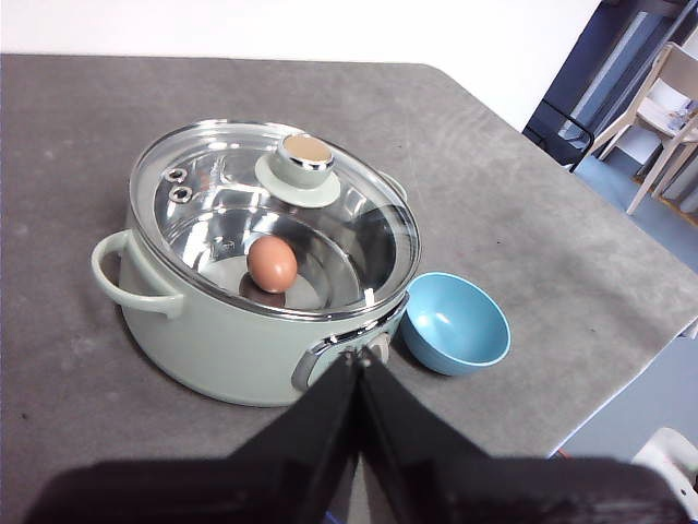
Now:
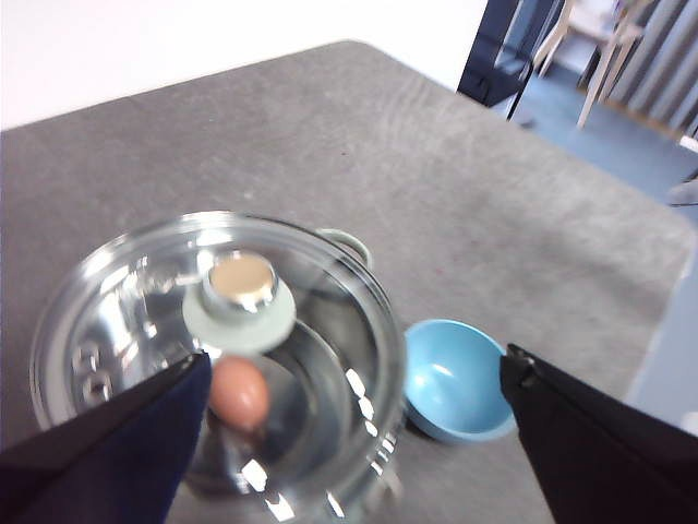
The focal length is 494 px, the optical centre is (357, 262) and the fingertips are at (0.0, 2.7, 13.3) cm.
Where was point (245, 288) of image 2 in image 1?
[307, 157]
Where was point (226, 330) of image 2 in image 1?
[284, 186]
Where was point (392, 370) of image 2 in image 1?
[405, 269]
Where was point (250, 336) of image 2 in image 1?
[301, 196]
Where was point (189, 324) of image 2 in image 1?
[259, 176]
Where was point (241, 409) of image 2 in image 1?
[273, 274]
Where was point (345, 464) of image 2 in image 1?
[349, 311]
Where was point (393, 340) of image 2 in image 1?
[412, 248]
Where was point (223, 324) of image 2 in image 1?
[282, 182]
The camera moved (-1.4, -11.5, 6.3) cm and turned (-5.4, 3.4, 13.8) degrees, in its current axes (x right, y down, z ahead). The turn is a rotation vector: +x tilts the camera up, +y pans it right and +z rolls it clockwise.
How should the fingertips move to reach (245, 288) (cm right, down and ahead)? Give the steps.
Same point in image 1: (307, 157)
Lens distortion: small
With the camera's turn undone = (307, 157) rotated by (5.4, -3.4, -13.8) degrees = (246, 126)
Shift in y = 126 - 288 = -162 px
Pixels from centre = 126 - 262 = -136 px
Depth = (focal length × move down - pixels from centre × move ahead) / shift = (494 × (-11.5) - (-136) × 6.3) / (-162) = (-5681 - (-856.8)) / (-162) = -4824.2 / (-162) = 29.8 cm
Right of the camera = (x - centre x) × depth / focal length = (245 - 357) × 29.8 / 494 = -6.8 cm
Down from the camera = (y - centre y) × depth / focal length = (288 - 262) × 29.8 / 494 = 1.6 cm
Offset = (right, down, depth) - fingertips = (-6.8, 1.6, 29.8) - (0.0, 2.7, 13.3) = (-6.8, -1.1, 16.5) cm
Between the fingers? no
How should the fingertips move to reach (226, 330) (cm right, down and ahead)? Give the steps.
Same point in image 1: (284, 186)
Lens distortion: small
With the camera's turn undone = (284, 186) rotated by (5.4, -3.4, -13.8) degrees = (230, 161)
Shift in y = 161 - 330 = -169 px
Pixels from centre = 161 - 262 = -101 px
Depth = (focal length × move down - pixels from centre × move ahead) / shift = (494 × (-11.5) - (-101) × 6.3) / (-169) = (-5681 - (-636.3)) / (-169) = -5044.7 / (-169) = 29.9 cm
Right of the camera = (x - centre x) × depth / focal length = (226 - 357) × 29.9 / 494 = -7.9 cm
Down from the camera = (y - centre y) × depth / focal length = (330 - 262) × 29.9 / 494 = 4.1 cm
Offset = (right, down, depth) - fingertips = (-7.9, 4.1, 29.9) - (0.0, 2.7, 13.3) = (-7.9, 1.4, 16.6) cm
Between the fingers? no
